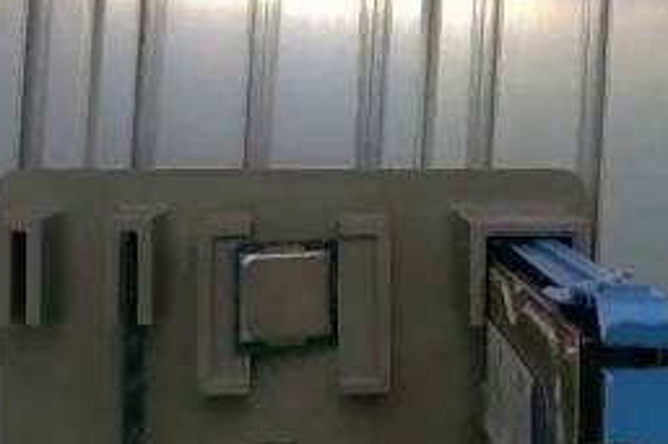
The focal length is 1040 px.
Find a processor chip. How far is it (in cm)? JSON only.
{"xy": [284, 294], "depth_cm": 35.0}
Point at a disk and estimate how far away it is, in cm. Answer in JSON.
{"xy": [557, 414], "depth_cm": 22.9}
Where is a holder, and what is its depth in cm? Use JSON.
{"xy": [71, 440], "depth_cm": 35.4}
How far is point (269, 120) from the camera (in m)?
0.37
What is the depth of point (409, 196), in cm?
36.2
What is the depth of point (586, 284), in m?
0.23
